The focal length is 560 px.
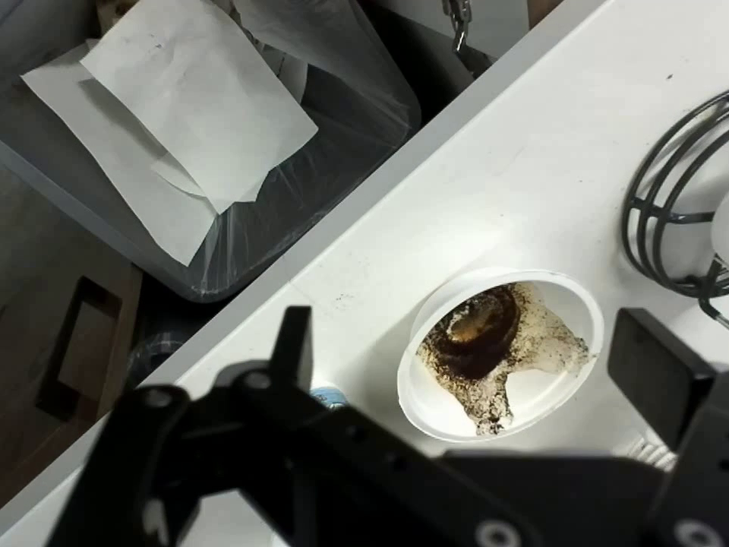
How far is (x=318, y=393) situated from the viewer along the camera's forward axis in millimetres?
414

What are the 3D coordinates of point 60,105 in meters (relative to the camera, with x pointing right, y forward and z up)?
(-0.355, 0.645, 0.195)

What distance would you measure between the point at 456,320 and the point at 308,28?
0.380 meters

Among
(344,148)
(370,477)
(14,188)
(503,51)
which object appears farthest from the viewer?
(14,188)

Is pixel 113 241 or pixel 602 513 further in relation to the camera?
pixel 113 241

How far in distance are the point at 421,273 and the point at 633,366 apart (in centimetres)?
25.6

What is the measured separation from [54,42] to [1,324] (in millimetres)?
633

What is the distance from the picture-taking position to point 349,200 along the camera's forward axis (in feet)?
1.274

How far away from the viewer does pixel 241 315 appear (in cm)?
39.5

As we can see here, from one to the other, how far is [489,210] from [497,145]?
0.046 m

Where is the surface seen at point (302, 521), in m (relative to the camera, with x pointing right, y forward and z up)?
(-0.011, 0.099, -0.044)

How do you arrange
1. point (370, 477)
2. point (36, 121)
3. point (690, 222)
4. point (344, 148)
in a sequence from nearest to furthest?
point (370, 477)
point (690, 222)
point (36, 121)
point (344, 148)

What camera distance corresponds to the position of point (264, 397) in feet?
0.362

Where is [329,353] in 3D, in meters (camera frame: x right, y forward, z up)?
(-0.026, 0.419, -0.060)

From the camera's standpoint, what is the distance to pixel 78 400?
1.717ft

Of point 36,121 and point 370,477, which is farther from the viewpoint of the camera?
point 36,121

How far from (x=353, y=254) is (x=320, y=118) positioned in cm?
43.8

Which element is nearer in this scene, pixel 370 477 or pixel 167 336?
pixel 370 477

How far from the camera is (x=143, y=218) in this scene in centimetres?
69.6

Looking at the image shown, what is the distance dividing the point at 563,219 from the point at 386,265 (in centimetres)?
13.5

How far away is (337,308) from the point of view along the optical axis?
0.399 m

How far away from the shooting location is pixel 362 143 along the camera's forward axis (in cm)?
71.7

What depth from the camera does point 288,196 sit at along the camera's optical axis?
28.80 inches
